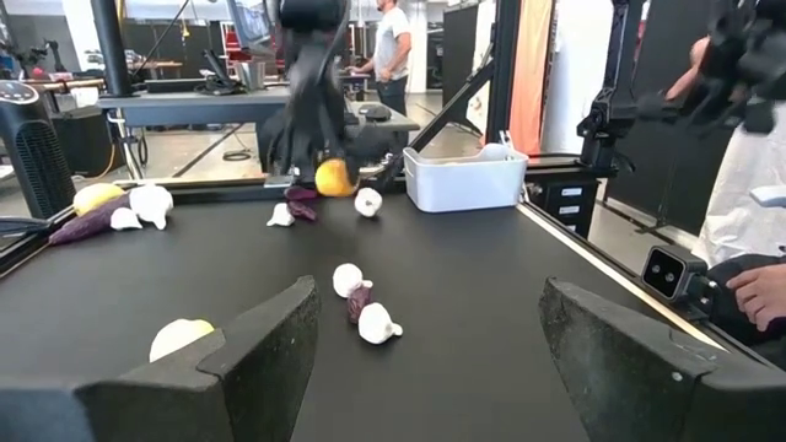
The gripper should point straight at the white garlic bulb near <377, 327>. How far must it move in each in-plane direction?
left 2.7 cm, down 14.8 cm

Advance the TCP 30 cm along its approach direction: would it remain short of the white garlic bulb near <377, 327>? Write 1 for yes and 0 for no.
0

